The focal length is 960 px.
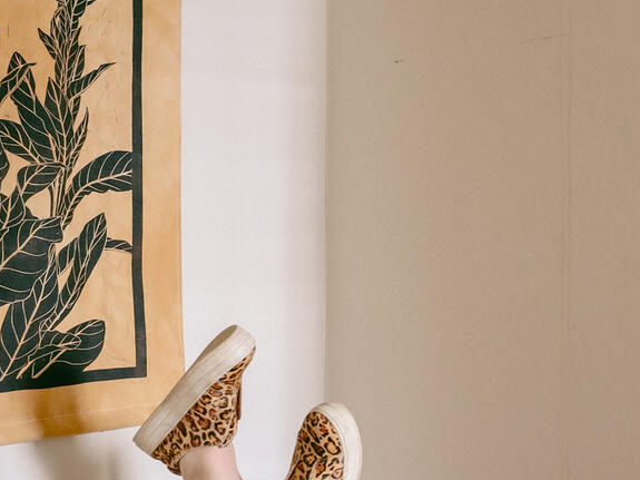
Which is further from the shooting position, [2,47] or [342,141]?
[342,141]

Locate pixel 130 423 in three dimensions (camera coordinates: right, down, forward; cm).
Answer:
(-30, 29, 153)

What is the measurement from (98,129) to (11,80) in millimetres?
152

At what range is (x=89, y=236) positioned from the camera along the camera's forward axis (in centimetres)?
147

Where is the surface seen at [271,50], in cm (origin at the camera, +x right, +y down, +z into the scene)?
(-9, -34, 174)

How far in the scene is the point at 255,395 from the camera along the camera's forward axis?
1685 mm

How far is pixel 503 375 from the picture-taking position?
150cm

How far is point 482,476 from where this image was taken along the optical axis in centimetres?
153

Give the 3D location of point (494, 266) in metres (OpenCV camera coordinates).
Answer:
(0.28, 0.04, 1.52)

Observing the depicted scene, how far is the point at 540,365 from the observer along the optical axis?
144 centimetres

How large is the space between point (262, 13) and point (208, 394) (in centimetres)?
71

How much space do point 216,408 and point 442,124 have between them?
1.98 ft

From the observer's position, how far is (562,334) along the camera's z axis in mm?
1409

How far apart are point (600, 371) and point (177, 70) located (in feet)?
2.67

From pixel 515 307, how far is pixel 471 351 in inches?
4.7

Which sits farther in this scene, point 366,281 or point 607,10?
point 366,281

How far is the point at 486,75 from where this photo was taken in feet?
5.03

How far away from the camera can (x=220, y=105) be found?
1.66m

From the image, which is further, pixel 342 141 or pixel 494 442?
pixel 342 141

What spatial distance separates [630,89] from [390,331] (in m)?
0.61

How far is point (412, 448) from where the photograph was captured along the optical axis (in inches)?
65.3
